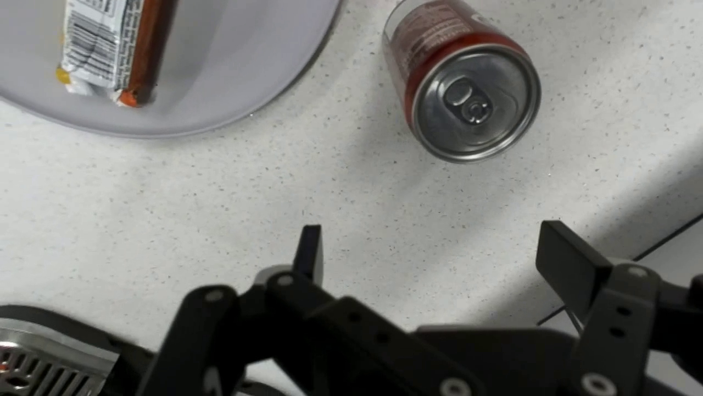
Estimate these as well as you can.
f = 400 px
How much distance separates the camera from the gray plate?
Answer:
24.8cm
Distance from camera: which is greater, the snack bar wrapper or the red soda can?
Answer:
the snack bar wrapper
